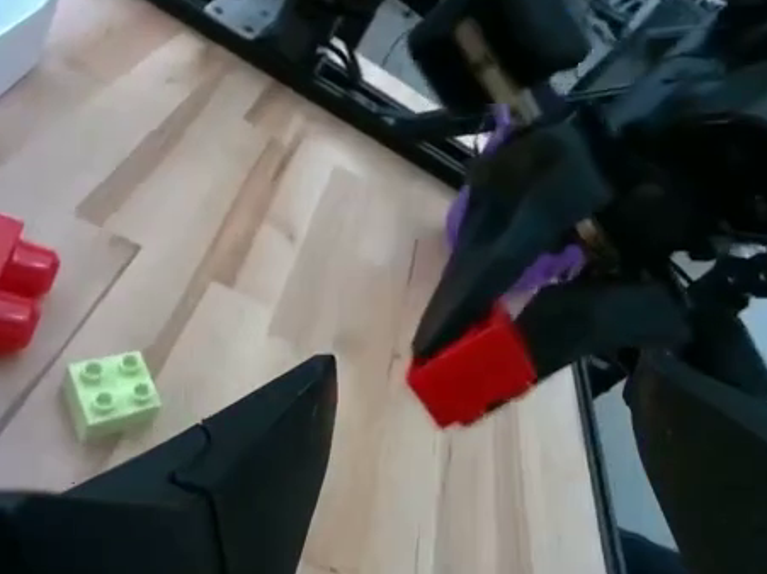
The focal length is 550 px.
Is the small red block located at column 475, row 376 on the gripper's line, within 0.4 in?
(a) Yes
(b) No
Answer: (b)
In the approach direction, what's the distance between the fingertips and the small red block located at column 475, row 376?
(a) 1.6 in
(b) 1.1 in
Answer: (a)
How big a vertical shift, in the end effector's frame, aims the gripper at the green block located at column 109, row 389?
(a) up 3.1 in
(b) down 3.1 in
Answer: (b)
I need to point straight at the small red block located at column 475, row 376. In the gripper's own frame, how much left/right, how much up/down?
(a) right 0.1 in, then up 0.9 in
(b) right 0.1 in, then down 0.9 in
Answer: (b)
